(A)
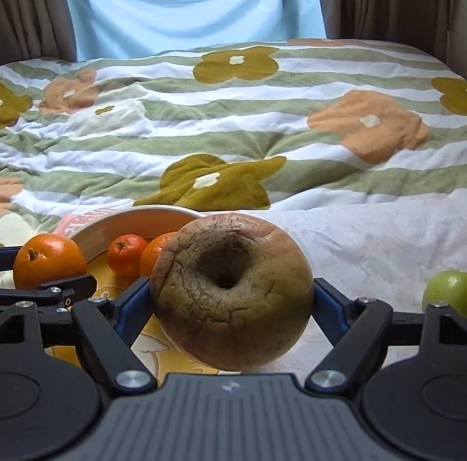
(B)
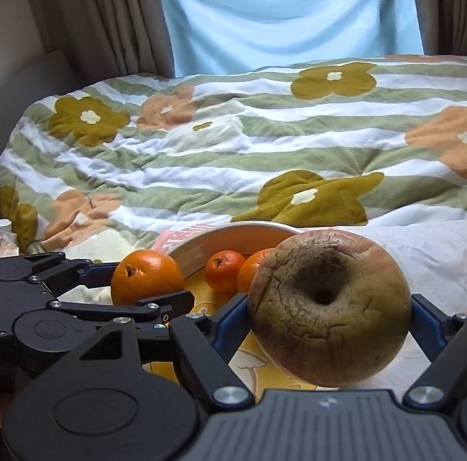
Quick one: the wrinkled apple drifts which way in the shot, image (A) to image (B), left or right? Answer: Right
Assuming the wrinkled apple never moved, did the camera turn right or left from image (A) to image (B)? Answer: Left
